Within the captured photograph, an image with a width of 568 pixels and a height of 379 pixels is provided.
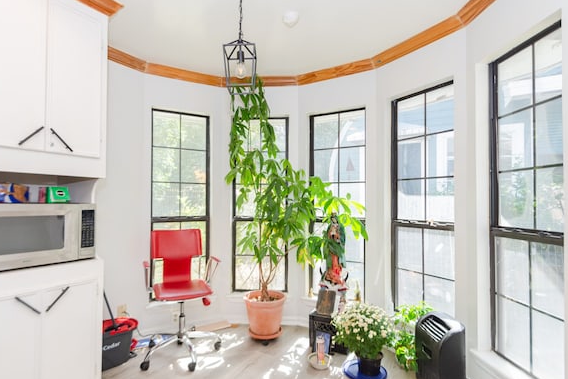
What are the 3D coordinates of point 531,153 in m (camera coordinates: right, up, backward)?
(1.40, 0.20, -1.91)

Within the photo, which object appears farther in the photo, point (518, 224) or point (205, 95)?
point (205, 95)

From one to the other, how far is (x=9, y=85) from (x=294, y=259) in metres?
2.66

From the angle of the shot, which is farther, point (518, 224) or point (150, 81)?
point (150, 81)

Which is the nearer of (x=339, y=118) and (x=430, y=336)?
(x=430, y=336)

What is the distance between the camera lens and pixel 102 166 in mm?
2135

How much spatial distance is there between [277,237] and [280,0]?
1.87 meters

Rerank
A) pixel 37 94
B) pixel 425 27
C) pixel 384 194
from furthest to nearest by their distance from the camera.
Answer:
pixel 384 194, pixel 425 27, pixel 37 94

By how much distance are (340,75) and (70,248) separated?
272cm

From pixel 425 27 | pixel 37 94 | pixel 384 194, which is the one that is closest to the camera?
pixel 37 94

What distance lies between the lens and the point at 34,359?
1733 millimetres

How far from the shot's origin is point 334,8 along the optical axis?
7.61ft

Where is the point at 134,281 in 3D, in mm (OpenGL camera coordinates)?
(-1387, -853, -2983)

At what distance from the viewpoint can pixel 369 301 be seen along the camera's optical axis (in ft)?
10.1

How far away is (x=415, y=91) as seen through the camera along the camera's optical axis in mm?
2814

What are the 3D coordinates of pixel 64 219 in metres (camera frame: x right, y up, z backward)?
(-1.31, -0.18, -1.92)

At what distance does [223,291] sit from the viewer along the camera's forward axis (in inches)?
136

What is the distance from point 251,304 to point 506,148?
2.30 meters

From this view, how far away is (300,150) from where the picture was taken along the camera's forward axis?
11.4 ft

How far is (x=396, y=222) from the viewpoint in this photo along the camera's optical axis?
2961 mm

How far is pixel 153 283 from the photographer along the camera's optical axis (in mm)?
3098

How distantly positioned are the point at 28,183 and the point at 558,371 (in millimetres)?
3346

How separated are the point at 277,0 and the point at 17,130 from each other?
68.8 inches
